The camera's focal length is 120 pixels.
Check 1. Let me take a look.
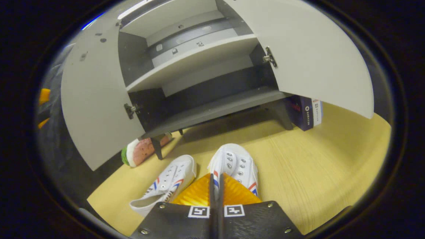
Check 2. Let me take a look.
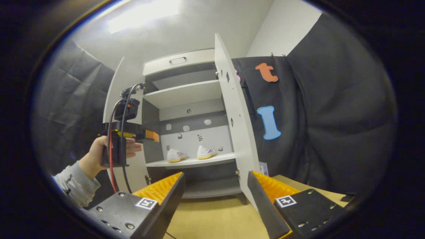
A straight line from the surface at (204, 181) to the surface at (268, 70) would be 1252 mm long.
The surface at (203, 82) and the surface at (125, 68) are 462 mm apart.
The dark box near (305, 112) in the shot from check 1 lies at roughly 245 mm from the camera.
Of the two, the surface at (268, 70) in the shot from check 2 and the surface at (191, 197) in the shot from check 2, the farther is the surface at (268, 70) in the shot from check 2.
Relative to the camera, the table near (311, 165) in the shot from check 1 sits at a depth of 153 mm.
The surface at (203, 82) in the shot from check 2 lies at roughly 671 mm from the camera.
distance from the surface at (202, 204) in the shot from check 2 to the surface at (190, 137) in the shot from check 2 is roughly 522 mm
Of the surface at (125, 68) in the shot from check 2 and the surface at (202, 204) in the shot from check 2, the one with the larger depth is the surface at (202, 204) in the shot from check 2.
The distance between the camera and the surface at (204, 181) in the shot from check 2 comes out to 649 mm.
